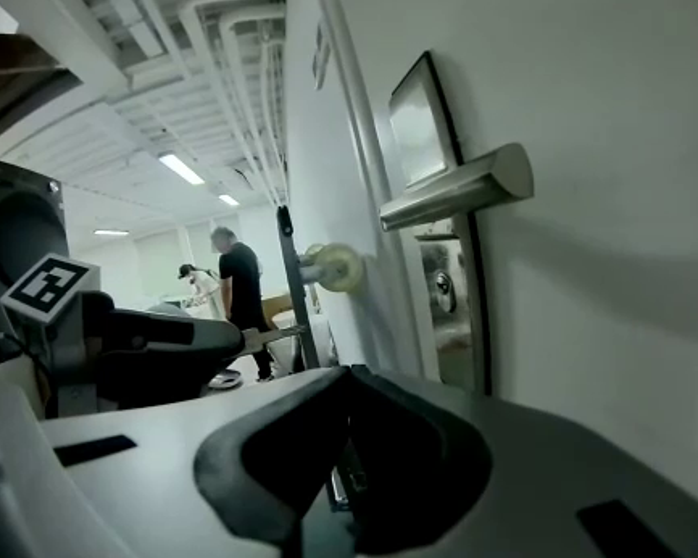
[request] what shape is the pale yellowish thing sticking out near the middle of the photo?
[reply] it's round, like a short disc or knob.
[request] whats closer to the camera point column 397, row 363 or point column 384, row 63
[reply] Point column 384, row 63 sits closer.
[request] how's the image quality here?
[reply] a bit soft and hazy, with a greenish tint
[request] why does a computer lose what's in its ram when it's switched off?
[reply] ordinary ram needs constant power to hold its data, so it clears when the power goes.
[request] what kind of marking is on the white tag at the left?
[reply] a black and white square marker pattern
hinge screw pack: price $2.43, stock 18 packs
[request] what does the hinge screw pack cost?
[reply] $2.43
